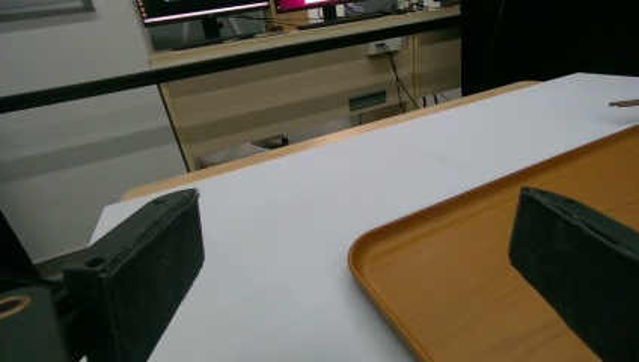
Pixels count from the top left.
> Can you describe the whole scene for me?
Two dark gripper fingers reach in from the left and right over a white tabletop, with a brown wood-look tray on the right. Behind the table, a black bar crosses the view in front of a pale partition. Two monitors are partly visible at the top, and some cables hang down from a wall socket.
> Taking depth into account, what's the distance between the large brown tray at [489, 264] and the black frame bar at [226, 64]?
1003 mm
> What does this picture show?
It shows a gripper's view of a white table with a brown tray on it, in a room with monitors in the background.
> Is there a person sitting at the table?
No, nobody is visible at the table.
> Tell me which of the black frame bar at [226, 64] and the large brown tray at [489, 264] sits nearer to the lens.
The large brown tray
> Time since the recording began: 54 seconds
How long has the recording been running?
It has been running for 54 seconds.
